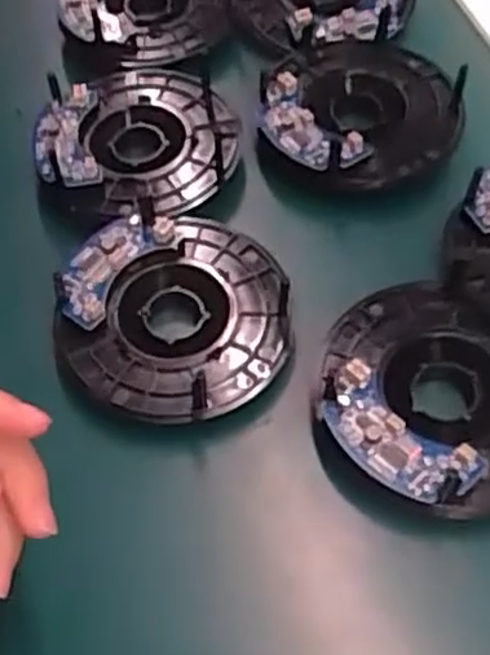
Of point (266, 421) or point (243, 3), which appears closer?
point (266, 421)

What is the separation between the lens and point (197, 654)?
1.018 feet

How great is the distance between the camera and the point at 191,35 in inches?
18.15

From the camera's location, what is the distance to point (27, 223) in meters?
0.69

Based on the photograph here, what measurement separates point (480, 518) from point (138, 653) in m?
0.14

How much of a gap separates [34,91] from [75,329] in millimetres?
317

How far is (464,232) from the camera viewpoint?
38.6 cm

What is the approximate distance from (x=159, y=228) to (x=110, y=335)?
5.4cm

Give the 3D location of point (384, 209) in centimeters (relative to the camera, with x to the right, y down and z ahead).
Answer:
(6.6, -5.7, 40.8)

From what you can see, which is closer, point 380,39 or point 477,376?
point 477,376

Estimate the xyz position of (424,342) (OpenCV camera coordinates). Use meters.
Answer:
(0.074, 0.006, 0.357)

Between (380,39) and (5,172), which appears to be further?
(5,172)

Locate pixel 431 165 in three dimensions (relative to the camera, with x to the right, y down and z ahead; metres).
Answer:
(0.089, -0.078, 0.412)

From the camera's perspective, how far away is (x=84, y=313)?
0.35 metres

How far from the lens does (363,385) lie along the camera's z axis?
333 mm

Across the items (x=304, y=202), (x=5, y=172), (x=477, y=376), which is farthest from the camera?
(x=5, y=172)

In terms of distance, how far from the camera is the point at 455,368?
354 mm

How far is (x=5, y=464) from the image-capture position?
9.55 inches

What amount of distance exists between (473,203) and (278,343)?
0.11 meters

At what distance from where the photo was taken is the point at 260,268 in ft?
1.23

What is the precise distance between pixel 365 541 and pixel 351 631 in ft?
0.11

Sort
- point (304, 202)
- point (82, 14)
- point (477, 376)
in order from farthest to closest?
1. point (82, 14)
2. point (304, 202)
3. point (477, 376)

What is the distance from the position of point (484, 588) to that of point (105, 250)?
202mm
